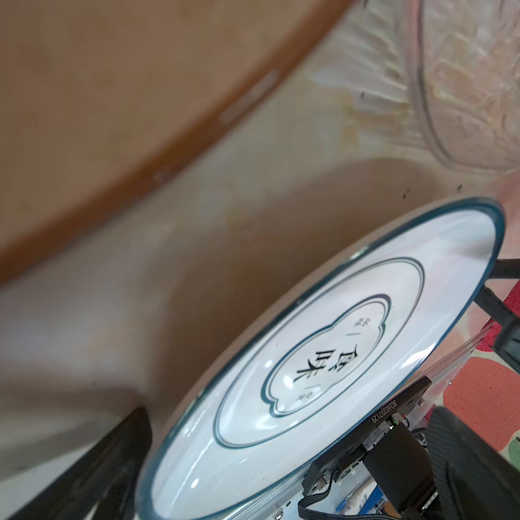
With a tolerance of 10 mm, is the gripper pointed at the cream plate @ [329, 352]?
no
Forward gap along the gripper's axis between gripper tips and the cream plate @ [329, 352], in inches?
1.5 in
